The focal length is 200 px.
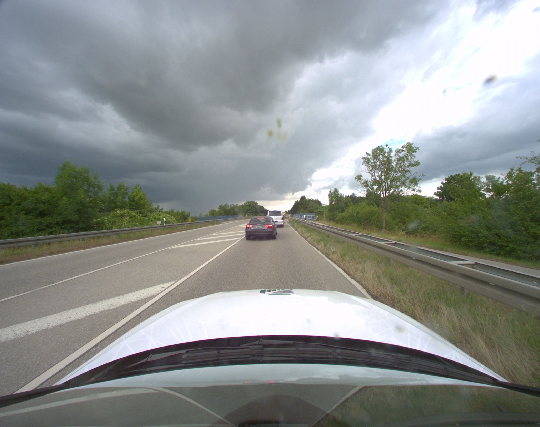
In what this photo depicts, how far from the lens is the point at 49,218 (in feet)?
40.2

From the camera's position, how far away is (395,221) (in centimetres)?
1372

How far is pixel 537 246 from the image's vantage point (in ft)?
19.4

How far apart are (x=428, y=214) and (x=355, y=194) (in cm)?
7140

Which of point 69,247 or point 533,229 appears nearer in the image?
point 533,229

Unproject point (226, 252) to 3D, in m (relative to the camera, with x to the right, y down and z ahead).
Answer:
(-1.87, 1.58, 8.08)

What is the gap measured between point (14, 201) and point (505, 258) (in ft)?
75.7

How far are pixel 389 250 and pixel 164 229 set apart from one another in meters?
20.9

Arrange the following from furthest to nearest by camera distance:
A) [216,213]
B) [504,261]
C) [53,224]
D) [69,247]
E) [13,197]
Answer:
[216,213]
[53,224]
[13,197]
[69,247]
[504,261]

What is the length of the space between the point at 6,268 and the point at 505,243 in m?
15.3

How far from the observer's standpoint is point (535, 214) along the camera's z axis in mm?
6029

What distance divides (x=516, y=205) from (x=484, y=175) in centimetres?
351

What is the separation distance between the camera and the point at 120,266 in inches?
239

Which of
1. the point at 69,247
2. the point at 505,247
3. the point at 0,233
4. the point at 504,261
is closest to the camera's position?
the point at 504,261

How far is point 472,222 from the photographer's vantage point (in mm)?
7199

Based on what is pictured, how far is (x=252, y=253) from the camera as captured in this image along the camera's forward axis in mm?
7691

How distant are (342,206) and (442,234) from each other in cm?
1887

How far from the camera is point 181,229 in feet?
65.6

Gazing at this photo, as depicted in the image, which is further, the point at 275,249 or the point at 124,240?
the point at 124,240

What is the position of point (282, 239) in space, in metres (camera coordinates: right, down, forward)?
(0.50, 1.57, 11.73)

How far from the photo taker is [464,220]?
287 inches

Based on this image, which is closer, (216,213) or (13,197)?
(13,197)

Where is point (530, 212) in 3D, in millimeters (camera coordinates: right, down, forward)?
(7432, 4, 5839)
